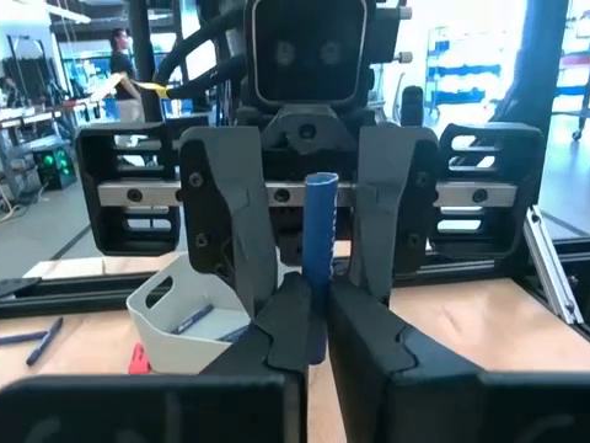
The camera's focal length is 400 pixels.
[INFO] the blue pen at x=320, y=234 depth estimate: 0.09m
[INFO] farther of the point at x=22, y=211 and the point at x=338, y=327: the point at x=22, y=211
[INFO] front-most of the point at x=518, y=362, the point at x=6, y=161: the point at x=518, y=362
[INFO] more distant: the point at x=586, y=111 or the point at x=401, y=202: the point at x=586, y=111
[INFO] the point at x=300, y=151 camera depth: 0.17m
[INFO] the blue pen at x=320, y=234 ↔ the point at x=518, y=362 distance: 0.40m
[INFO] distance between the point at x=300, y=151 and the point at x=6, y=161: 4.50m
